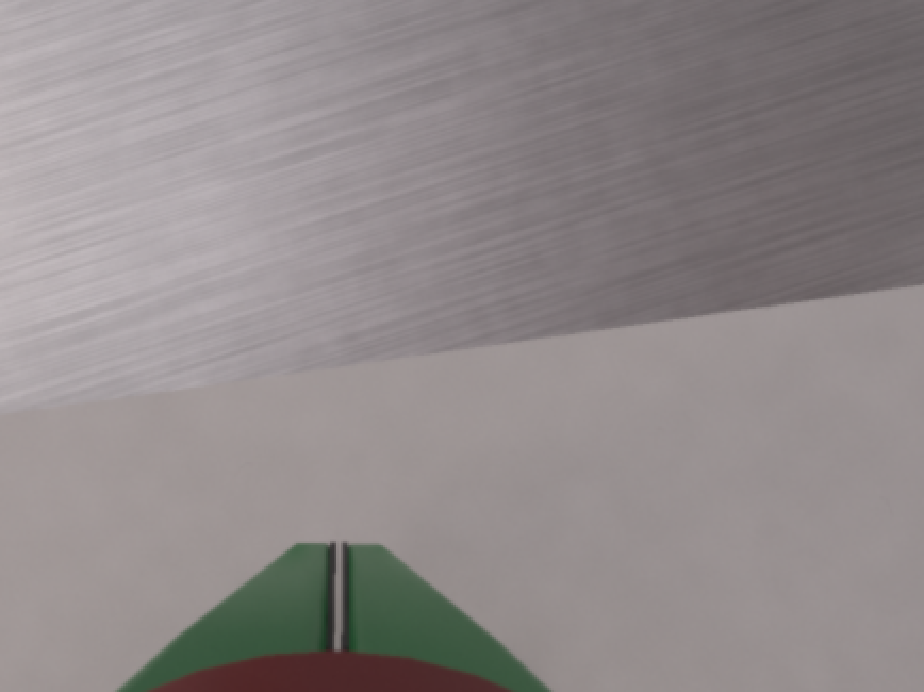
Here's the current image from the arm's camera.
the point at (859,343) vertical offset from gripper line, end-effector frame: 1.2 inches up
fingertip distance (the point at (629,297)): 2.9 inches
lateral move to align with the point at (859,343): 3.7 inches to the right
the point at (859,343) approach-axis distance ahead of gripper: 0.9 inches
